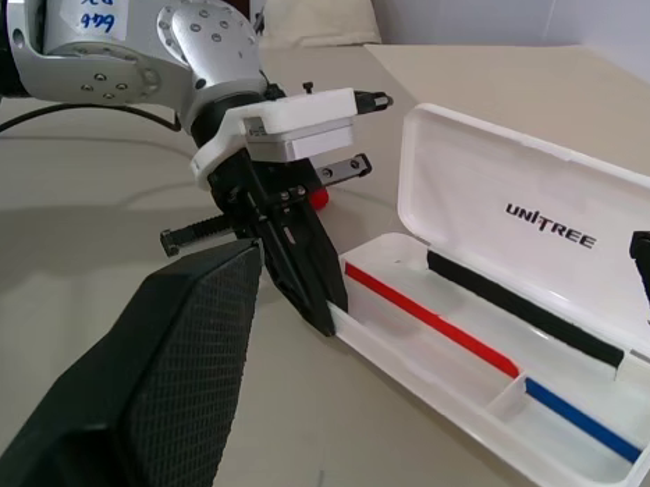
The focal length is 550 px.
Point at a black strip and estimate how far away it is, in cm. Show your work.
Position in the image: (568, 333)
Opposite edges: (427, 258), (620, 361)
Apparent span = √((620 − 427)² + (361 − 258)²) = 219 px
Physical span ≈ 13.4 cm
Depth = focal length × physical span / apparent span = 550 × 13.4 / 219 = 33.7 cm
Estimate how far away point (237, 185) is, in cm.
30.4
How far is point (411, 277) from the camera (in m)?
0.370
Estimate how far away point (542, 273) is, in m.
0.321
